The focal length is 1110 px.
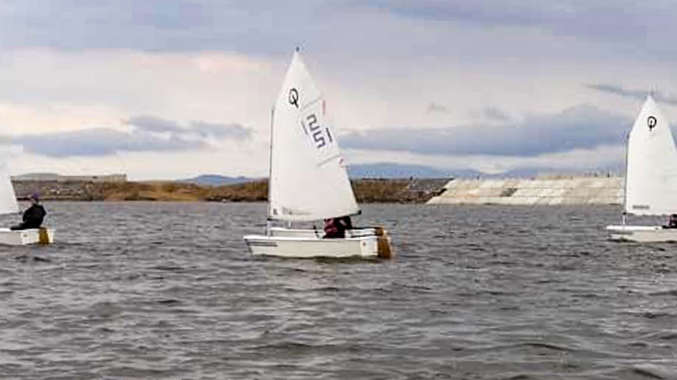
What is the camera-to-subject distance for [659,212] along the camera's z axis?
56220mm

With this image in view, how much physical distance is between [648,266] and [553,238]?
2594 centimetres

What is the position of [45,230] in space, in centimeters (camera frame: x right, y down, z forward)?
(-1345, 181, 5435)

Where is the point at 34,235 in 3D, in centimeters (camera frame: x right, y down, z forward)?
(-1373, 204, 5352)

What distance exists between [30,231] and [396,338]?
33364mm

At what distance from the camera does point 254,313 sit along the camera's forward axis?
28238mm

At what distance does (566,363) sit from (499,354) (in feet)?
5.30

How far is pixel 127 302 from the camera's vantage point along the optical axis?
31433mm

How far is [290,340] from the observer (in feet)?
76.1

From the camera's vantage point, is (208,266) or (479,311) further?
(208,266)

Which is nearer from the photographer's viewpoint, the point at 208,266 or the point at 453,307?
the point at 453,307

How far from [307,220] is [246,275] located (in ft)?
16.4

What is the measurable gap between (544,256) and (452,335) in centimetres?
2835

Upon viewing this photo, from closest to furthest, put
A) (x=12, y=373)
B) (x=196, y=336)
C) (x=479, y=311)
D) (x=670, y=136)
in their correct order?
1. (x=12, y=373)
2. (x=196, y=336)
3. (x=479, y=311)
4. (x=670, y=136)

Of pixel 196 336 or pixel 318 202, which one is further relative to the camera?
pixel 318 202

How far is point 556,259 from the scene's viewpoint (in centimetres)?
4881

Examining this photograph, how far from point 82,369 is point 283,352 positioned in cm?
369

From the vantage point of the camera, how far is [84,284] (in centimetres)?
3715

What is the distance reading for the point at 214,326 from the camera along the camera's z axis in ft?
85.5

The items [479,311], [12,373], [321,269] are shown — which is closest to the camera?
[12,373]

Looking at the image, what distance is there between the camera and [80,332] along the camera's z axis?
25219 millimetres

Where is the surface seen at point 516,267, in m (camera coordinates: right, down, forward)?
(7.12, 3.13, 44.14)

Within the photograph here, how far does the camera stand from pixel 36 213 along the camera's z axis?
180 feet
